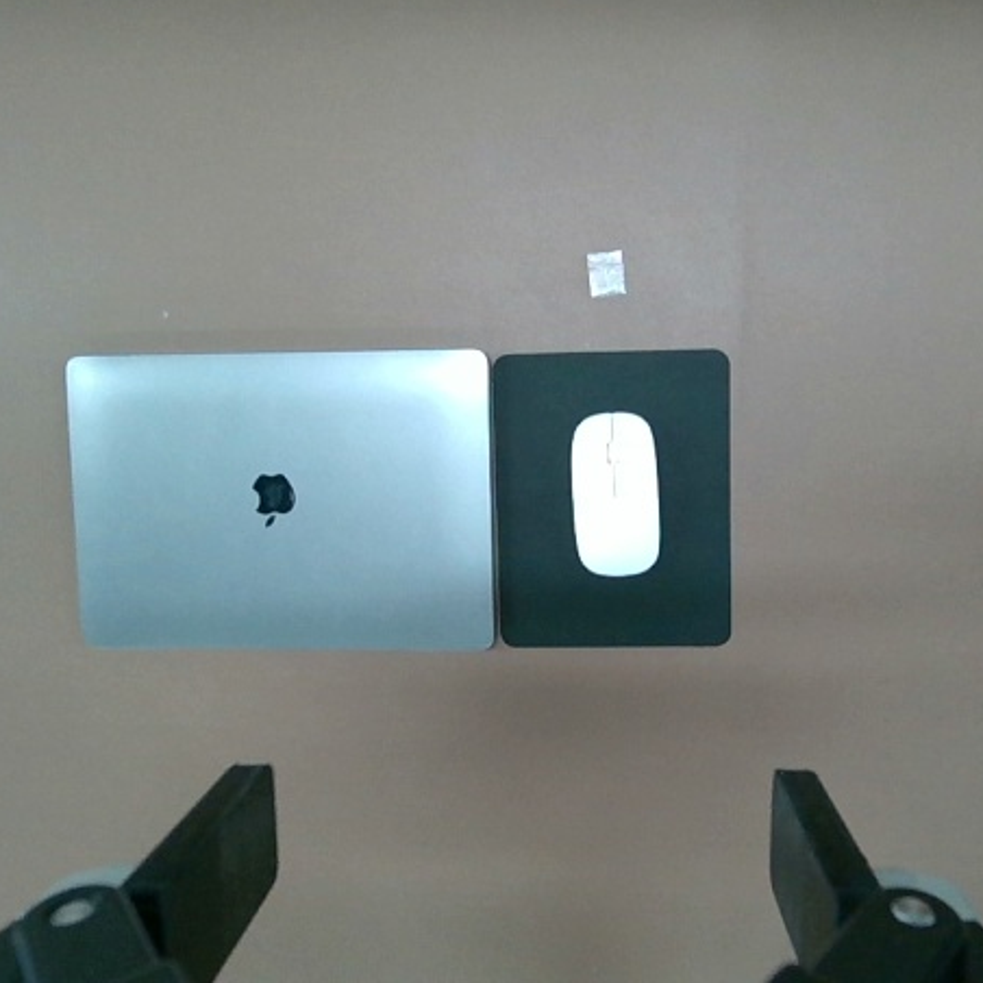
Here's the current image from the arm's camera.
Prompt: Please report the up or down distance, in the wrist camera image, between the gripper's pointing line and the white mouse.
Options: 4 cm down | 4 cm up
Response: 4 cm up

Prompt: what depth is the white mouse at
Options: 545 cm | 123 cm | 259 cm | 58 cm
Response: 58 cm

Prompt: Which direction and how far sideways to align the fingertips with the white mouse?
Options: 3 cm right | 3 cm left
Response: 3 cm right

